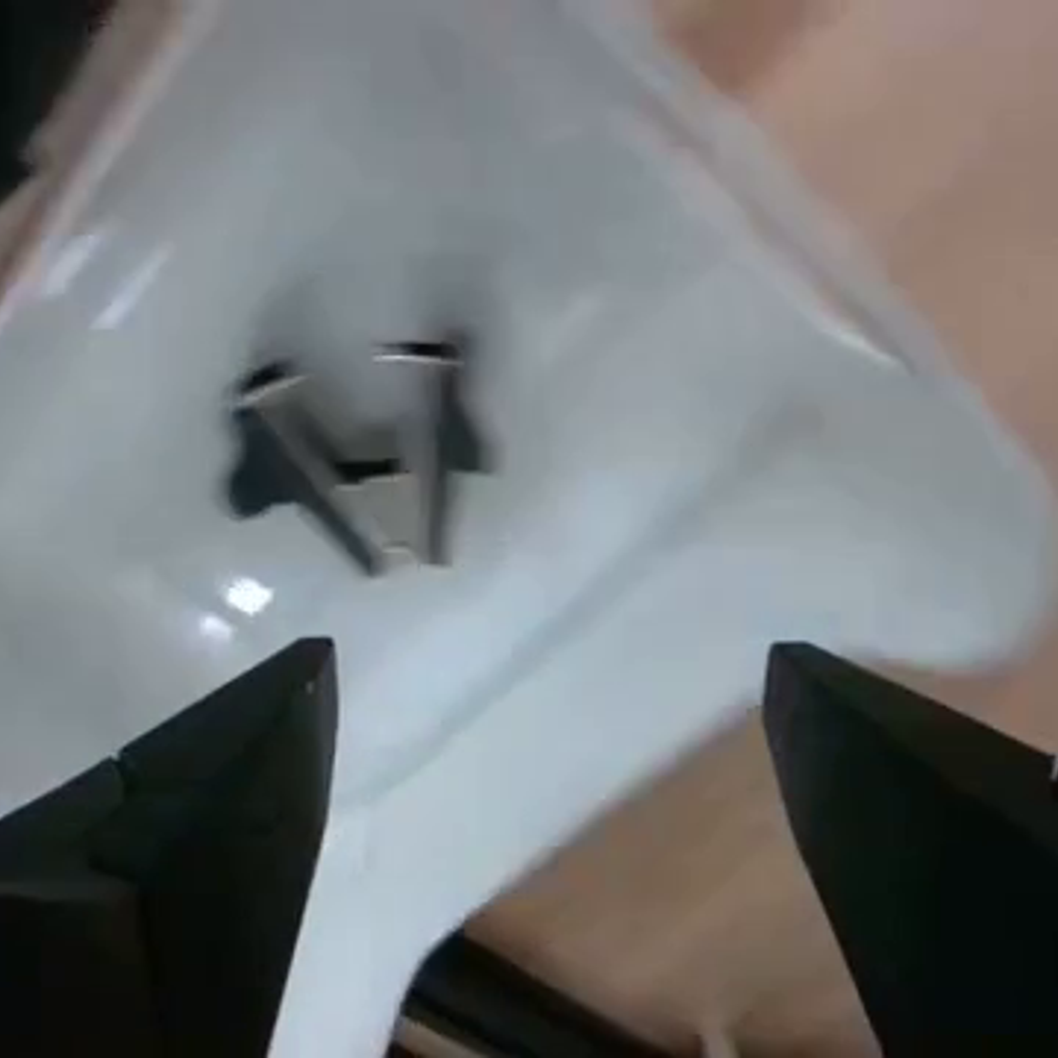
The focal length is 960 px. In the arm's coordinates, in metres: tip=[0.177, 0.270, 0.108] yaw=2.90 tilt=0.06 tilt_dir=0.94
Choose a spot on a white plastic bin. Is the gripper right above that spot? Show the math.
White plastic bin: pixel (759, 501)
Going straight down, the gripper lands at: (530, 434)
Gap right in the picture ≈ 0.052 m
Gap up in the picture ≈ -0.016 m
Picture right, in the arm's axes = (cos(yaw), sin(yaw)) = (cos(2.90), sin(2.90)) = (-0.971, 0.239)
Picture up, in the arm's axes = (-sin(yaw), cos(yaw)) = (-0.239, -0.971)
Move = gap right · picture right + gap up · picture up = 0.052 · (-0.971, 0.239) + (-0.016) · (-0.239, -0.971) = (-0.047, 0.028) m
Goal = tip + move = (0.177, 0.270) + (-0.047, 0.028) = (0.130, 0.298) m
Length of the move = √((-0.047)² + 0.028²) = 0.055 m
Lined up (within 0.02 m)? 0.055 ≥ 0.02, so no
